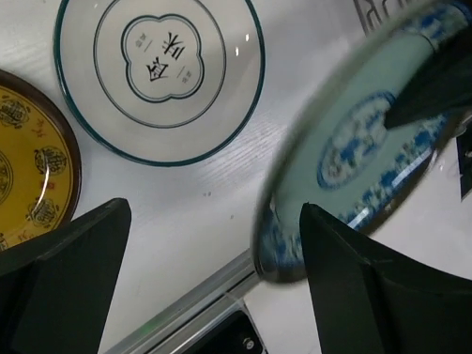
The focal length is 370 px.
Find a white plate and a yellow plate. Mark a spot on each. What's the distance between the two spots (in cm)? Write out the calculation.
White plate: at (159, 47), depth ~ 30.8 cm
Yellow plate: at (5, 160), depth ~ 26.4 cm
Gap in the image plane ~ 14.0 cm
Depth gap = 30.8 - 26.4 = 4.4 cm
Distance = sqrt(gap in the image plane**2 + depth gap**2) = sqrt(14.0**2 + 4.4**2) = 14.7 cm
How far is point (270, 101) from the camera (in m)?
0.383
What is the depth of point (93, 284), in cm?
11.3
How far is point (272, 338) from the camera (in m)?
0.443
